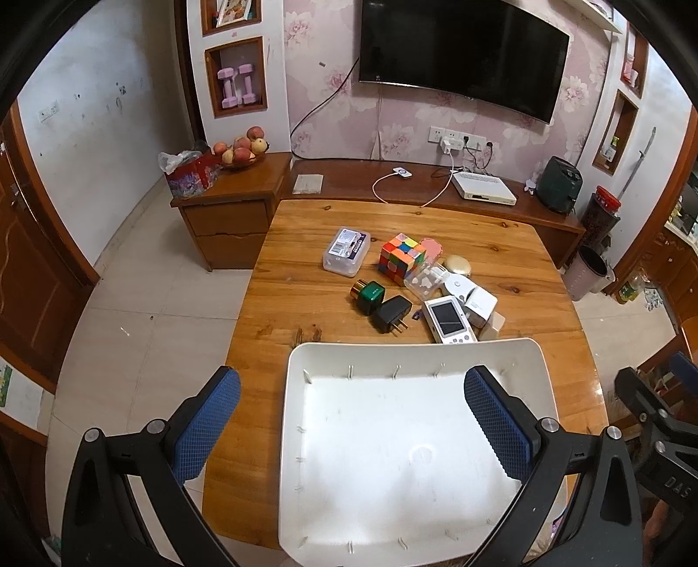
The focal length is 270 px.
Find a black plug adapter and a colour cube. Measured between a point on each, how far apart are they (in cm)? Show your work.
Black plug adapter: pixel (386, 317), depth ≈ 37.4 cm
Colour cube: pixel (401, 254), depth ≈ 41.0 cm
Difference across the image ≈ 9.8 cm
Depth difference = 41.0 - 37.4 = 3.6 cm
Distance = √(difference across the image² + depth difference²) = √(9.8² + 3.6²) = 10.4 cm
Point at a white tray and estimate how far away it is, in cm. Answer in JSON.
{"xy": [393, 475], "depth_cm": 26.2}
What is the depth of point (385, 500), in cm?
24.3
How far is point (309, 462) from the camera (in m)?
0.270
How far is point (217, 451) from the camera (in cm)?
26.7
